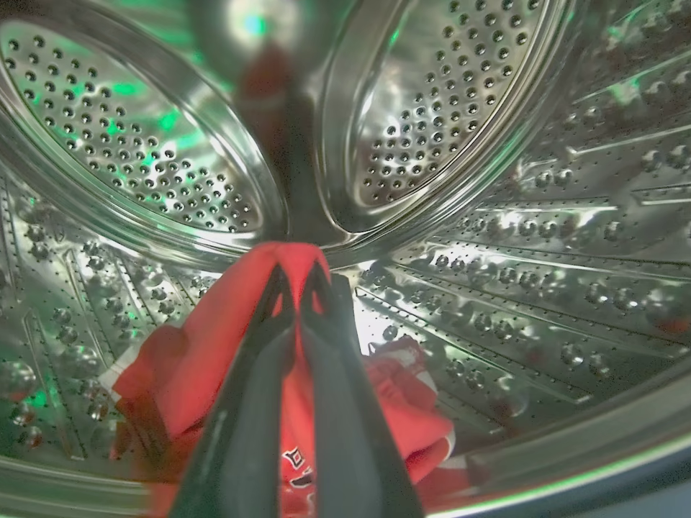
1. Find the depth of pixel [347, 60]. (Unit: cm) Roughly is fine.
Maybe 31 centimetres.
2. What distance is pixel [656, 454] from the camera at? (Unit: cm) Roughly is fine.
It's about 13 centimetres away.
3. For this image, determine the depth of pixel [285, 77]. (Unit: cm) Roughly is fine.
Maybe 31 centimetres.
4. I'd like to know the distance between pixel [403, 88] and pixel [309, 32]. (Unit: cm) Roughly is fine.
Roughly 10 centimetres.
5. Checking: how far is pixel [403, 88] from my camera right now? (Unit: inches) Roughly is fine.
Roughly 13 inches from the viewpoint.
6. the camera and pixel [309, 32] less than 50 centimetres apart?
Yes
